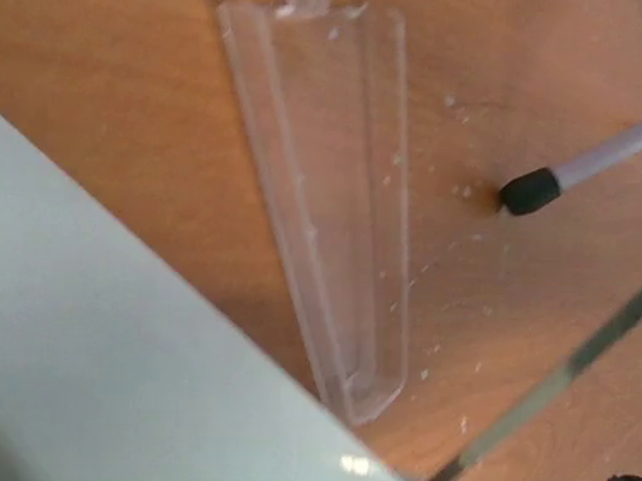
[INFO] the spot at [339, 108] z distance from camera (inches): 9.5
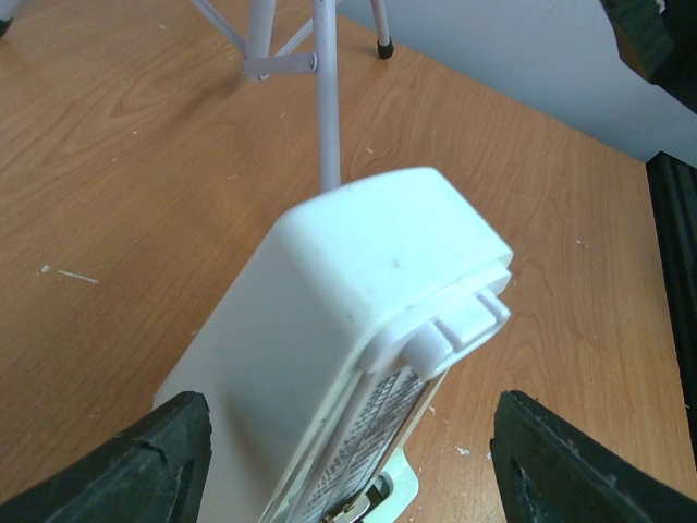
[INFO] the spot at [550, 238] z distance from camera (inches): 16.0
